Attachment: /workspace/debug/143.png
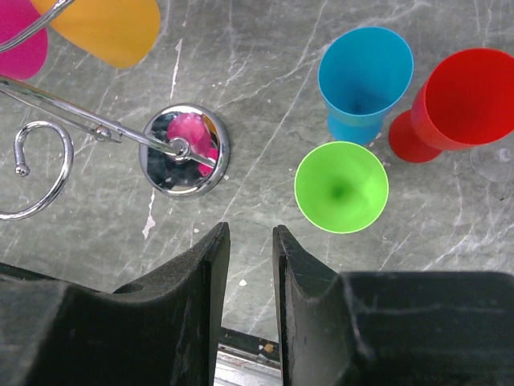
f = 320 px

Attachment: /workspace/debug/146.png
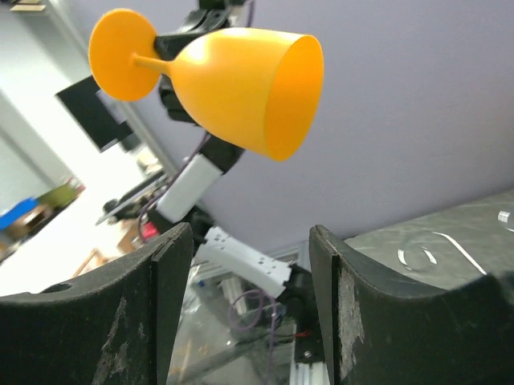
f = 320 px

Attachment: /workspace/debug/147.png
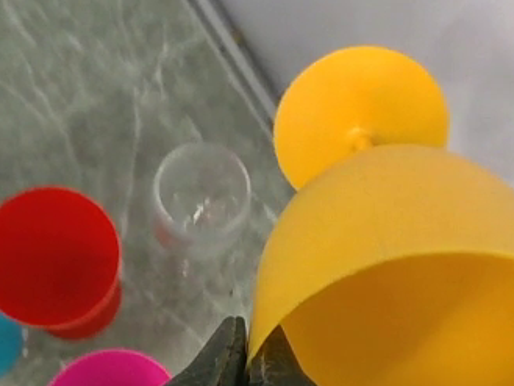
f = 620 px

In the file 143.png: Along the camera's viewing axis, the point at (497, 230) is 40 cm out.
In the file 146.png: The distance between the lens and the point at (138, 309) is 8 cm.
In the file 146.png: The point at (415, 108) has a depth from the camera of 73 cm.
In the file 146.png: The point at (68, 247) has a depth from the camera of 266 cm.
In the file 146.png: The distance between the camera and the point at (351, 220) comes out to 91 cm.
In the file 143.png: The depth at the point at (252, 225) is 47 cm.
